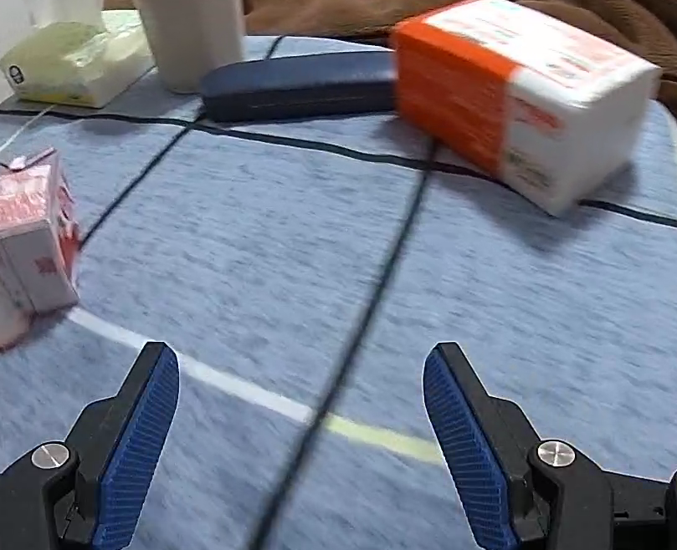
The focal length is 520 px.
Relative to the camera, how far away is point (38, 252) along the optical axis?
0.20 meters

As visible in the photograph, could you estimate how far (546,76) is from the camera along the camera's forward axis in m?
0.21

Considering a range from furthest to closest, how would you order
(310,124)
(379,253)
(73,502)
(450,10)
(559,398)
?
1. (310,124)
2. (450,10)
3. (379,253)
4. (559,398)
5. (73,502)

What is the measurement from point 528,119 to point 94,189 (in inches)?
9.85

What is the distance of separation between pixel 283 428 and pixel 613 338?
5.44 inches

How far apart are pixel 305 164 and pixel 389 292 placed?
10.4 centimetres

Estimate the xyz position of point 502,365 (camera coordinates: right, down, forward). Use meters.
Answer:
(0.064, 0.036, 0.192)

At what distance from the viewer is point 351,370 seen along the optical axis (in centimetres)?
19.7

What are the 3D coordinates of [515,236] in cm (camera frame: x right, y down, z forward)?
(8.4, -1.7, 23.5)

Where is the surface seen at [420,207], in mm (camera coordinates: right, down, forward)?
(41, -33, 255)

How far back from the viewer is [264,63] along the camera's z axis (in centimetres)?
33.3

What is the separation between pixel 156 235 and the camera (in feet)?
0.84

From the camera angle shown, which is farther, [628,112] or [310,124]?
[310,124]

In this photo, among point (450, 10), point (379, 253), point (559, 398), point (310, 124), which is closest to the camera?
point (559, 398)

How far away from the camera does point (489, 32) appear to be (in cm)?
24.4

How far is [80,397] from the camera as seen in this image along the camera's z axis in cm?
19.4

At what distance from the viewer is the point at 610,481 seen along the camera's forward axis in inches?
3.02

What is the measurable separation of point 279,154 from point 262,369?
14.4 centimetres

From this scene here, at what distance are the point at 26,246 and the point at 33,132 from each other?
213mm

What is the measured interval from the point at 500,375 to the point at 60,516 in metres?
0.16

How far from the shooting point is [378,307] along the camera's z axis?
0.22m

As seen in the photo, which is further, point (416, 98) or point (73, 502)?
point (416, 98)
